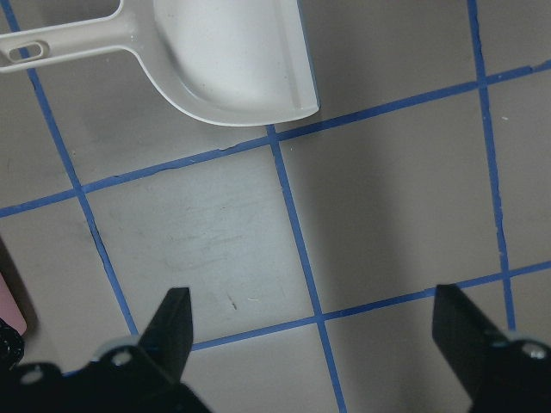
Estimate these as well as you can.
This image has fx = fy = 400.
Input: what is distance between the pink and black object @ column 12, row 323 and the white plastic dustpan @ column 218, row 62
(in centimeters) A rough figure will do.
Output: Roughly 40 centimeters.
